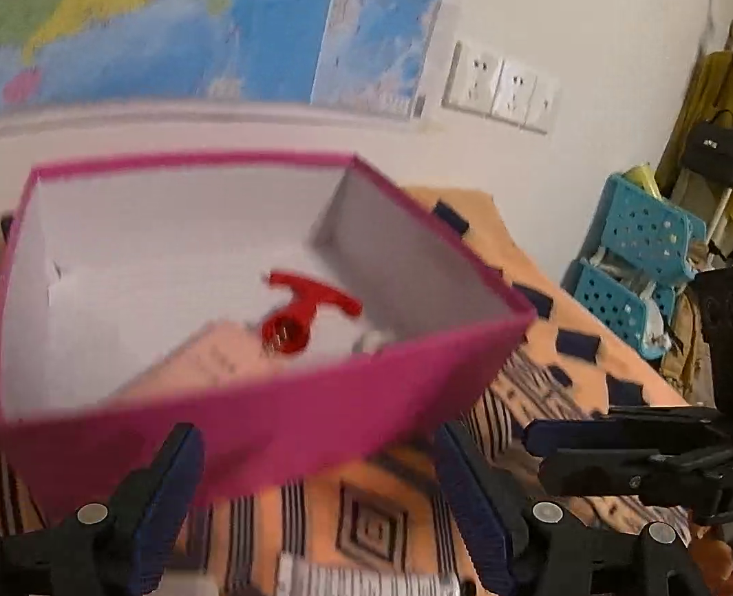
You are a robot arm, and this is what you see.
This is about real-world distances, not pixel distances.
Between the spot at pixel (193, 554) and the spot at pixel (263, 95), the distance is 37.5 centimetres.
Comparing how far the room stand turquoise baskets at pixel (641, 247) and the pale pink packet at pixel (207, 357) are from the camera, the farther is the room stand turquoise baskets.
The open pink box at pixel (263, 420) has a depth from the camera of 17.0 centimetres.
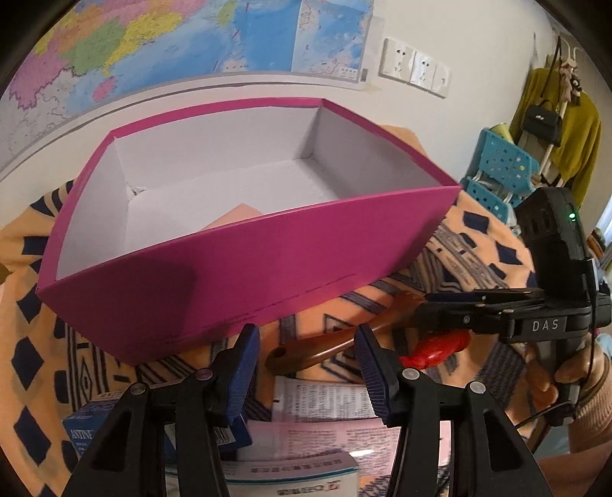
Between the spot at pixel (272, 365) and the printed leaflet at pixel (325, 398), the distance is 4.1 centimetres.
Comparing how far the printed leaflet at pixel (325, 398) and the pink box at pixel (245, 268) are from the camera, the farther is the printed leaflet.
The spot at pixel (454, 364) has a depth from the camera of 16.5 centimetres.
